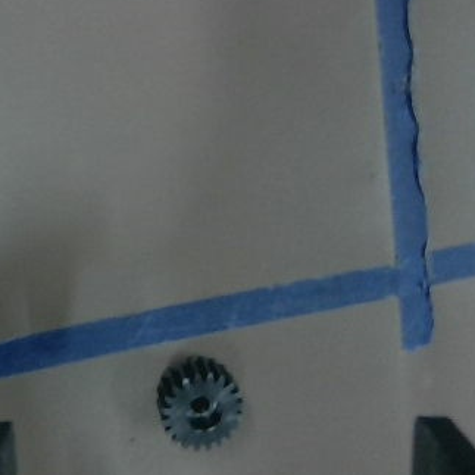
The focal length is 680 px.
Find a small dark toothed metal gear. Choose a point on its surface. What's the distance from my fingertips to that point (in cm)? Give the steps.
Where the fingertips would meet: at (209, 437), depth ≈ 16.0 cm
Small dark toothed metal gear: at (200, 399), depth ≈ 18.4 cm
Forward = object depth - fingertip depth = 18.4 - 16.0 = 2.4 cm
Right of the fingertips ≈ -0.1 cm
Down from the fingertips ≈ -0.2 cm
Total distance = √(forward² + right² + down²) = √(2.4² + (-0.1)² + (-0.2)²) = 2.4 cm
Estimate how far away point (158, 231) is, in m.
0.176
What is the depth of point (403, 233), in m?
0.186
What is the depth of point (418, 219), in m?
0.186
